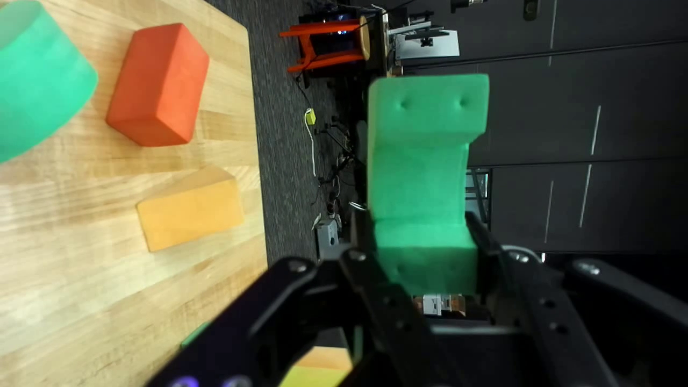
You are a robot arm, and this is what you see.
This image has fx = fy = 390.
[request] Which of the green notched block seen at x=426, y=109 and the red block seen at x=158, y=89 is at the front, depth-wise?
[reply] the green notched block
